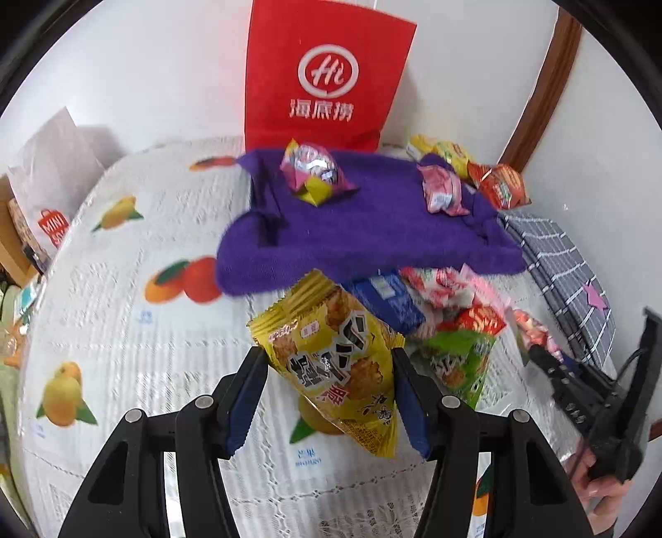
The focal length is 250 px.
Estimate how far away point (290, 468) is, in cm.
13.4
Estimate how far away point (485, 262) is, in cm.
26.1
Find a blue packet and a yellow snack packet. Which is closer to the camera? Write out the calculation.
Blue packet: at (382, 294), depth ≈ 19.5 cm
Yellow snack packet: at (320, 339), depth ≈ 10.0 cm
Comparison: 10.0 < 19.5
Closer to the camera: yellow snack packet
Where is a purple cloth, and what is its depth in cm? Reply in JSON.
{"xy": [380, 226], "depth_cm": 28.9}
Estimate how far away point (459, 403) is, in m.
0.070
